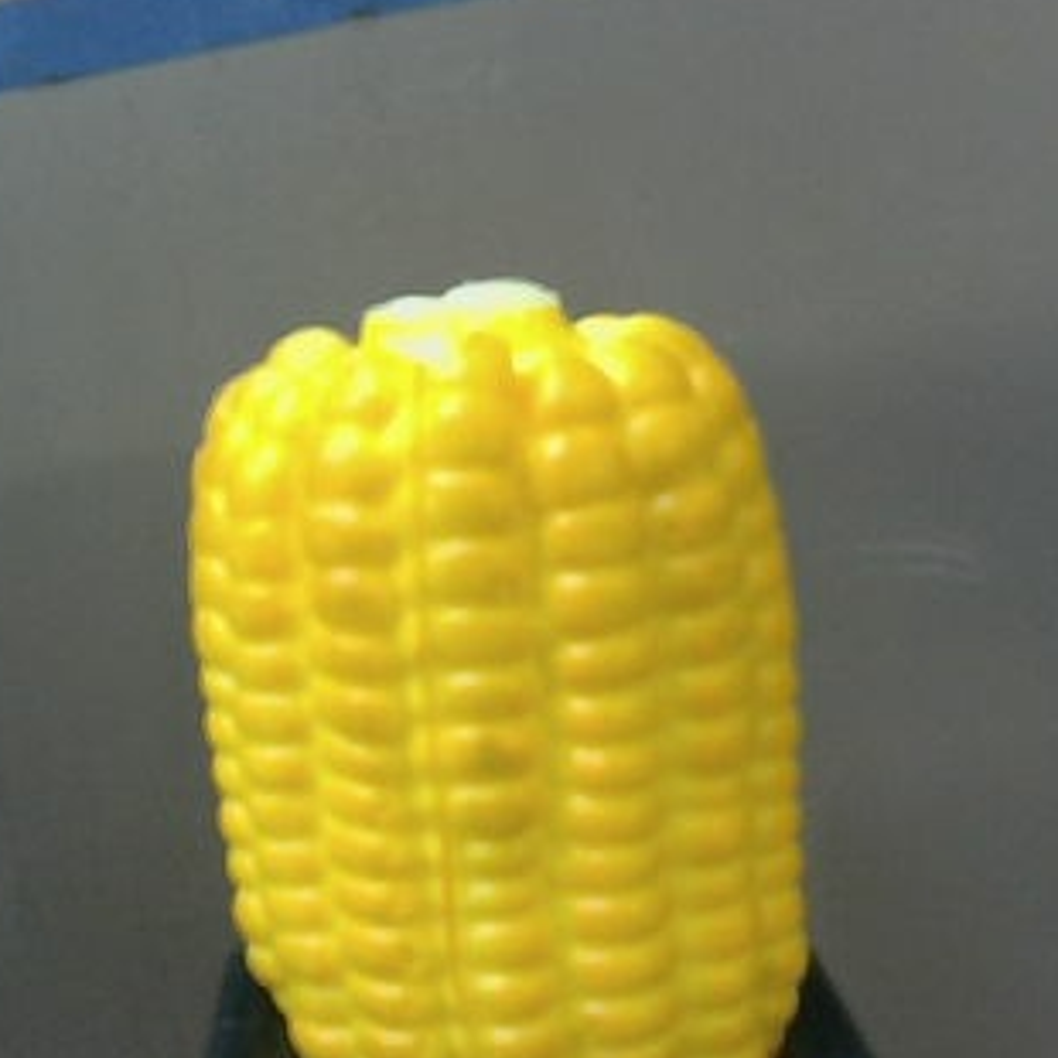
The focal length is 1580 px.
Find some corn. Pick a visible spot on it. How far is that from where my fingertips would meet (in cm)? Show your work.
Where the fingertips would meet: at (516, 1040), depth ≈ 16.0 cm
Corn: at (489, 561), depth ≈ 11.6 cm
Forward = object depth - fingertip depth = 11.6 - 16.0 = -4.4 cm
Right of the fingertips ≈ -0.5 cm
Down from the fingertips ≈ -5.1 cm
Distance = √(forward² + right² + down²) = √((-4.4)² + (-0.5)² + (-5.1)²) = 6.8 cm
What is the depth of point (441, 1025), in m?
0.13
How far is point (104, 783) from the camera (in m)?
0.20
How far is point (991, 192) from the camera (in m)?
0.19
